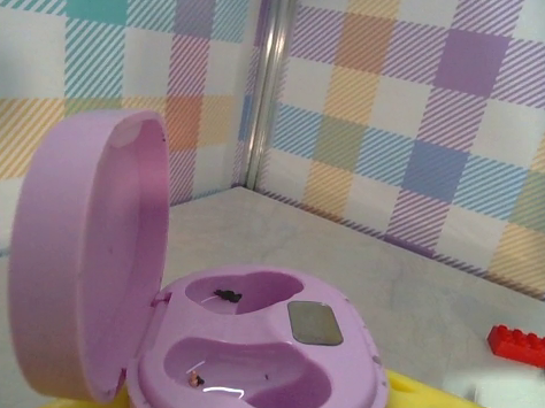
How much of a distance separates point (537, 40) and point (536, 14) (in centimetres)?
3.6

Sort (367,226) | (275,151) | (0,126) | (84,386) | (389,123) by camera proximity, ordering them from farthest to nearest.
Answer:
1. (275,151)
2. (367,226)
3. (389,123)
4. (0,126)
5. (84,386)

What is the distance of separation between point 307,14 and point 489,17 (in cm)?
29.9

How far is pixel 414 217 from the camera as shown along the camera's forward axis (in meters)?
0.80

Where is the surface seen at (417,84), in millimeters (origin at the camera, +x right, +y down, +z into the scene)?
(239, -196, 759)

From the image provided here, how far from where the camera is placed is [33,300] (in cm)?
4.9

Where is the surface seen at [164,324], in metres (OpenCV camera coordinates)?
(-0.018, 0.020, 0.074)

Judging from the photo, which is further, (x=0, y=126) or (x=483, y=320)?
(x=483, y=320)

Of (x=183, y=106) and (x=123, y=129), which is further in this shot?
(x=183, y=106)

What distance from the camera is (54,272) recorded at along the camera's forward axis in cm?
4.9

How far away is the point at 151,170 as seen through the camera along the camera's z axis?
3.67 inches

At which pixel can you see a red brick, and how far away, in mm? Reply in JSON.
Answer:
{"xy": [523, 345], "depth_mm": 487}

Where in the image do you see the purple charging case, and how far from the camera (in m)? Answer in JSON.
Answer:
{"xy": [261, 378], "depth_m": 0.069}

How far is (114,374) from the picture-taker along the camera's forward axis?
0.06 metres

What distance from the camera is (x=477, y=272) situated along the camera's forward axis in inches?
30.13

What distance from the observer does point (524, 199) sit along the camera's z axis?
0.71m

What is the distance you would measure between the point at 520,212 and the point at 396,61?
31.4 centimetres

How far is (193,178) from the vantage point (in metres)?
0.79

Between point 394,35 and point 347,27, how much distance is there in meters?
0.08
